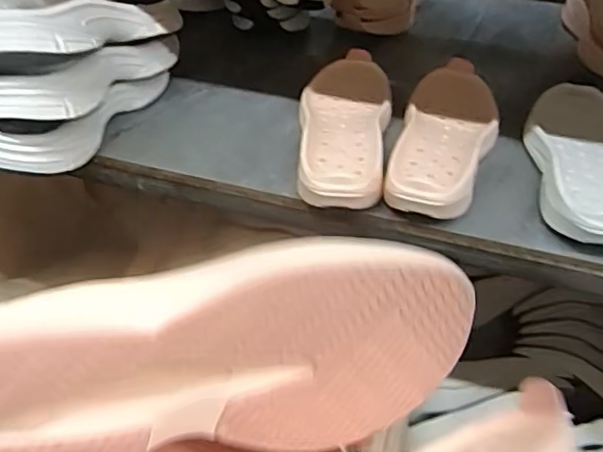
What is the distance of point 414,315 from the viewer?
0.278 metres

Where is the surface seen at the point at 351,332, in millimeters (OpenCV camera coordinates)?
(24, 49, 267)

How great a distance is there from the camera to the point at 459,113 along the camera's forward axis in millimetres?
692

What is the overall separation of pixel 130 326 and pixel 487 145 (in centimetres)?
50.7

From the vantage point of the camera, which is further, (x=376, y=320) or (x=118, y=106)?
(x=118, y=106)

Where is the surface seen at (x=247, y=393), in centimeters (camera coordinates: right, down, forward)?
(-2.5, 7.8, 26.6)

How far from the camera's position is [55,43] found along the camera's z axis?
20.55 inches

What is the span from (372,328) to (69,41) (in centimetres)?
42.7

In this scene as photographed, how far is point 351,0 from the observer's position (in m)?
0.805

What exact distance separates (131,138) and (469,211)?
0.388m

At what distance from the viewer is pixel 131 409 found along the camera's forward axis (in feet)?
0.842

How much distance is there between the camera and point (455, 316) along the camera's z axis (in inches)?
11.65

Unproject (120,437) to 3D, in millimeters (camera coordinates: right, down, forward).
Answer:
(-80, 94, 256)

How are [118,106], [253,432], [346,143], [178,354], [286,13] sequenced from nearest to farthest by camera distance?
[178,354] → [253,432] → [346,143] → [118,106] → [286,13]

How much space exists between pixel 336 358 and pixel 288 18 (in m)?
0.660

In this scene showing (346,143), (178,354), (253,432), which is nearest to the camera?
(178,354)

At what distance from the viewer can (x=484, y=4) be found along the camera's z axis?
0.963 metres

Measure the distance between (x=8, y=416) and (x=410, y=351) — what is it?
184mm

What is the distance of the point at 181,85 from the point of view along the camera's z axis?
0.755 metres

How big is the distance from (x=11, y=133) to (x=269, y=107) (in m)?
0.293

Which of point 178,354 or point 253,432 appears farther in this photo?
point 253,432

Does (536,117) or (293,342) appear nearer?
(293,342)

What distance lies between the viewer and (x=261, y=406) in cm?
27.0
